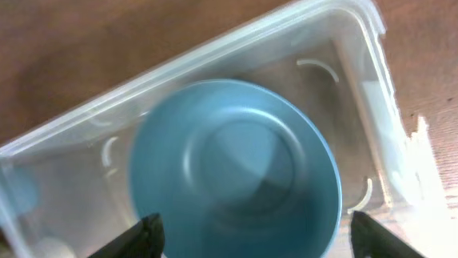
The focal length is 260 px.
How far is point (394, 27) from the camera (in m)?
0.204
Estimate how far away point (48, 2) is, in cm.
28.9
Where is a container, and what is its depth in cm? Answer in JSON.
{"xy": [304, 51], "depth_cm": 22.5}
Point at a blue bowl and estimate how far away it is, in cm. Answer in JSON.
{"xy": [233, 170], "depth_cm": 24.7}
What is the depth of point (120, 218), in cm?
30.9
